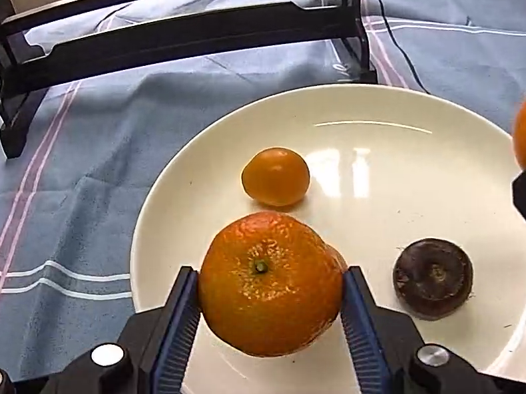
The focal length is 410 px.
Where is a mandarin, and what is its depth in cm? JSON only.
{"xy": [272, 283], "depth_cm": 10.4}
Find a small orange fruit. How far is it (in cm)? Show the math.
Position in the image: (275, 176)
Edges: (254, 156), (301, 202)
Apparent size = sqrt((301 - 254)^2 + (202 - 156)^2) = 66 px
True size: about 4.0 cm
Depth = focal length * true size / apparent size = 410 * 4.0 / 66 = 24.8 cm
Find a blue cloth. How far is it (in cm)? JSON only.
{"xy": [8, 218], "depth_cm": 27.6}
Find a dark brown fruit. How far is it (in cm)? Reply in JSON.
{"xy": [432, 277], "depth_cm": 19.1}
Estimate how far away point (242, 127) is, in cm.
28.8
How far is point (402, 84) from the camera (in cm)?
35.5
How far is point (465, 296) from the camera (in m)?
0.186
